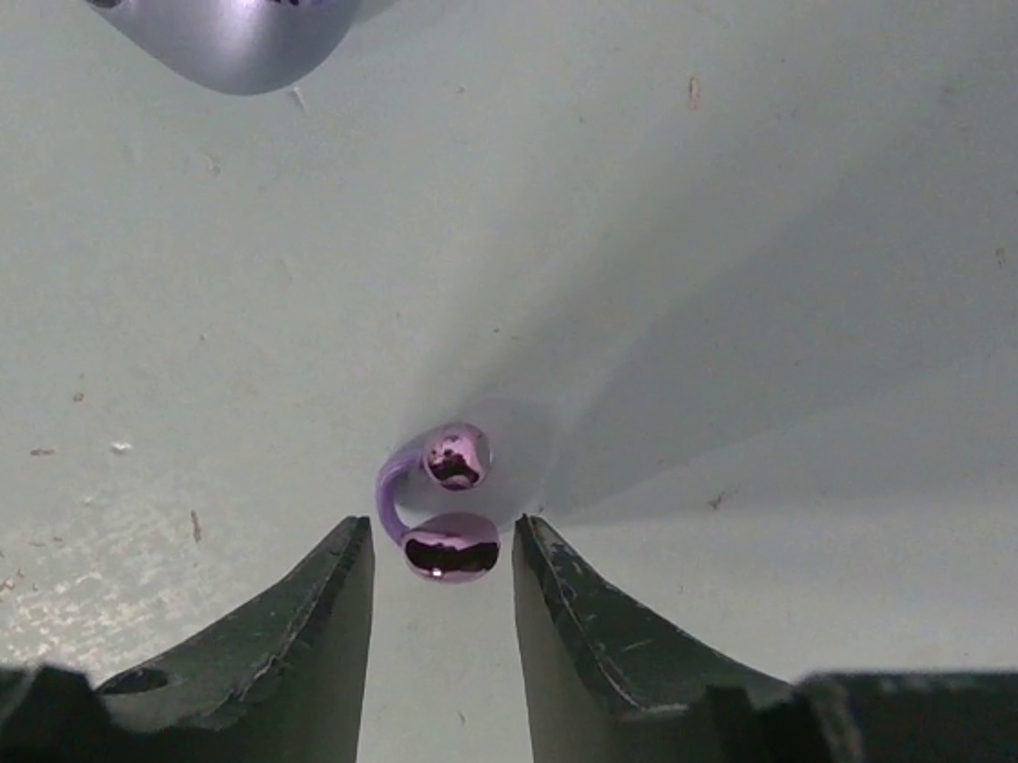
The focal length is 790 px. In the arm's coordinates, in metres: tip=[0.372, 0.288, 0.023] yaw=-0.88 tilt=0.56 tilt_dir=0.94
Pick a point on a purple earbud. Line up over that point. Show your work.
Purple earbud: at (452, 550)
Spot straight below the gripper: (444, 524)
Gap right in the image ≈ 0.001 m
Gap up in the image ≈ -0.005 m
Image right, in the arm's axes = (cos(yaw), sin(yaw)) = (cos(-0.88), sin(-0.88)) = (0.637, -0.771)
Image up, in the arm's axes = (-sin(yaw), cos(yaw)) = (0.771, 0.637)
Move = gap right × image right + gap up × image up = 0.001 × (0.637, -0.771) + (-0.005) × (0.771, 0.637) = (-0.003, -0.004) m
New position = tip + move = (0.372, 0.288) + (-0.003, -0.004) = (0.369, 0.284) m
Length of the move = √((-0.003)² + (-0.004)²) = 0.005 m
Lined up before moving (within 0.02 m)? 0.005 < 0.02, so yes
